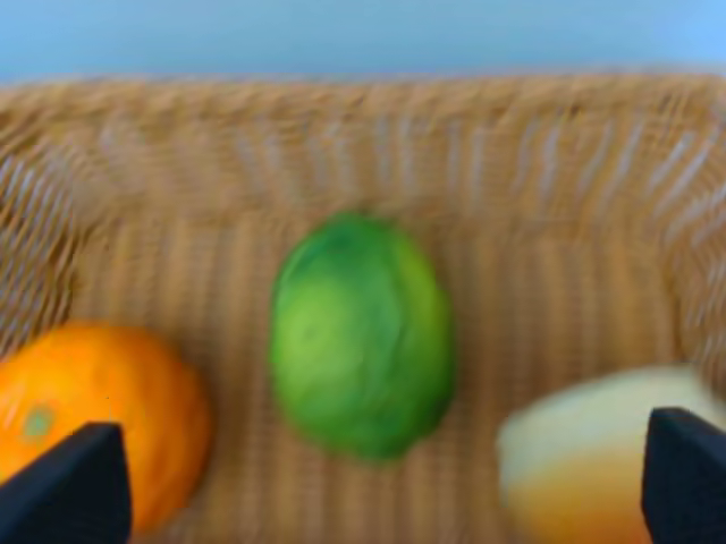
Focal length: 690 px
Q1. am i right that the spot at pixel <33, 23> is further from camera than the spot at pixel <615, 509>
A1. yes

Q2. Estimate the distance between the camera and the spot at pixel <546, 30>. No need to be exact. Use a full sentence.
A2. The spot at pixel <546, 30> lies at roughly 28 centimetres from the camera.

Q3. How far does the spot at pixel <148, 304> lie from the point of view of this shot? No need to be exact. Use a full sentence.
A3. The range from the camera to the spot at pixel <148, 304> is 29 centimetres.

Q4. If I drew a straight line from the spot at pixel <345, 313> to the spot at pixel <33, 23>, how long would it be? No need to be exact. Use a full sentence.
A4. The estimated distance from the spot at pixel <33, 23> to the spot at pixel <345, 313> is 19 centimetres.

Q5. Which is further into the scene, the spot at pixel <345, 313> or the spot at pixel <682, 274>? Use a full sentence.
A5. As for the spot at pixel <345, 313> and the spot at pixel <682, 274>, the farther away is the spot at pixel <682, 274>.

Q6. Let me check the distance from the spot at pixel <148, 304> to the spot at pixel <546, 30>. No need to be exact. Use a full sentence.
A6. The spot at pixel <148, 304> and the spot at pixel <546, 30> are 20 centimetres apart.

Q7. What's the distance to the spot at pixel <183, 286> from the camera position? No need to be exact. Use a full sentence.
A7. The z-distance from the camera to the spot at pixel <183, 286> is 30 centimetres.

